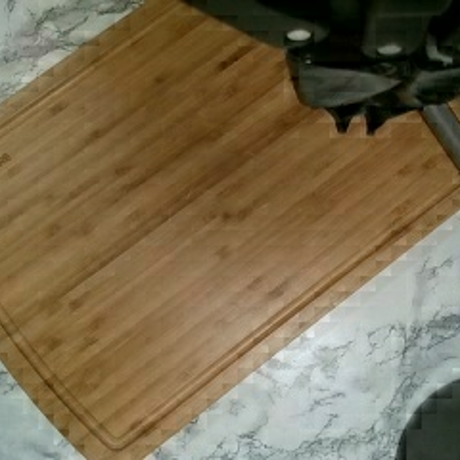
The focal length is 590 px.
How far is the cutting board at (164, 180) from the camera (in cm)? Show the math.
Actual size ≈ 29.3 cm
Edge pixels: (67, 58), (289, 339)
Size in the image = √((289 - 67)² + (339 - 58)²) = 358 px
Distance = focal length × actual size / size in the image = 590 × 29.3 / 358 = 48.3 cm
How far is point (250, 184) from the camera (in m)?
0.48
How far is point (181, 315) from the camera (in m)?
0.47
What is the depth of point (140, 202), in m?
0.48
